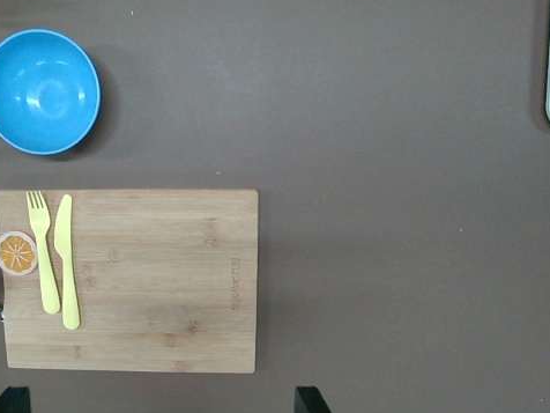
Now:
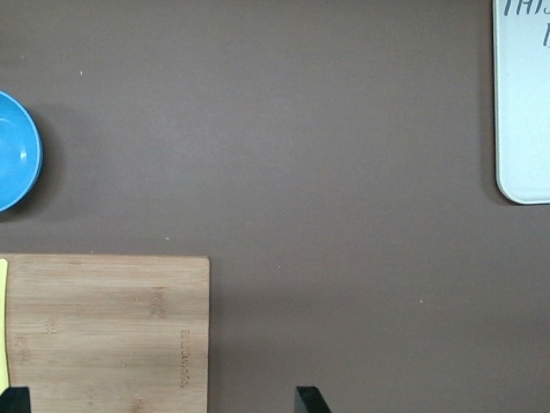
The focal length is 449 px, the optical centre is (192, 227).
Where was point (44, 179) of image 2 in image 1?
[102, 119]
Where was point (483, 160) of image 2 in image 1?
[535, 88]
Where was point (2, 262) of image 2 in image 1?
[67, 197]
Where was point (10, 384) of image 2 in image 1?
[79, 307]
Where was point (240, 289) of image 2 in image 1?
[287, 220]
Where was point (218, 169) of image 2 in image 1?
[267, 105]
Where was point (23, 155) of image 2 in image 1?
[81, 96]
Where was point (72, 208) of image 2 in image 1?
[128, 146]
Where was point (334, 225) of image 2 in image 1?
[379, 157]
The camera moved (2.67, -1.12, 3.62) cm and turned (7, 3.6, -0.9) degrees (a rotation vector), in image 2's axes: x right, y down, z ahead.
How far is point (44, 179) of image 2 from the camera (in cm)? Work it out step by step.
Same point in image 1: (102, 119)
Lens distortion: small
With the camera's turn undone = (102, 119) rotated by (-7, -3.6, 0.9) degrees = (76, 173)
Parallax in x = 76 − 44 = 32 px
Pixels from centre = 76 − 192 = -116 px
Depth = (focal length × move right − pixels from centre × move ahead) / parallax = (449 × 2.67 − (-116) × 3.62) / 32 = (1198.83 − (-419.92)) / 32 = 1618.75 / 32 = 50.6 cm
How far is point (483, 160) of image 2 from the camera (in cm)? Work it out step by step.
Same point in image 1: (535, 88)
Lens distortion: small
With the camera's turn undone = (535, 88) rotated by (-7, -3.6, 0.9) degrees = (485, 156)
Parallax in y = 156 − 160 = -4 px, too small to triangulate
Estimated depth ≈ 52.1 cm
